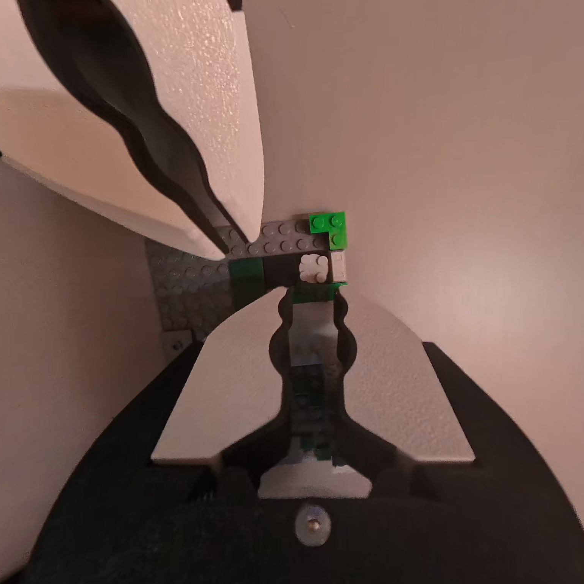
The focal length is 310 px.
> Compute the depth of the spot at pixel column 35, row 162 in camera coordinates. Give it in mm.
Around 78 millimeters.
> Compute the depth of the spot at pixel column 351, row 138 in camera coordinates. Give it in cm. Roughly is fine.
15 centimeters or so.
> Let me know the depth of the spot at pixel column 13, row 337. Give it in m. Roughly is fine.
About 0.17 meters from the camera.
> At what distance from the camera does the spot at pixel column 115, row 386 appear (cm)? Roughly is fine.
About 17 centimeters from the camera.
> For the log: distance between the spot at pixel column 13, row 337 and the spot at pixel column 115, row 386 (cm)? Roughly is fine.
I'd say 6 centimeters.
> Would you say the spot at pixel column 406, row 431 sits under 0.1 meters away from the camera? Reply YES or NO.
YES.
